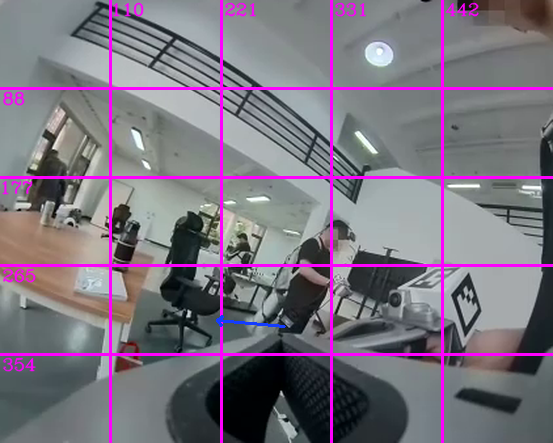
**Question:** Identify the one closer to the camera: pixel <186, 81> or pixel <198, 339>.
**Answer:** Pixel <198, 339>.

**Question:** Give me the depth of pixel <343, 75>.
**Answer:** Around 12.4 feet.

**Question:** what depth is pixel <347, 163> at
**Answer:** Around 14.4 feet.

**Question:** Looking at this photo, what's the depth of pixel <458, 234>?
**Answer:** Around 7.7 feet.

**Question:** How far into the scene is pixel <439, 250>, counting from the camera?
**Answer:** Around 8.1 feet.

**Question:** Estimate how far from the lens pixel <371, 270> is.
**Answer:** Around 9.7 feet.

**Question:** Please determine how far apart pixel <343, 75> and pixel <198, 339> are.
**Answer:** Around 18.0 feet.

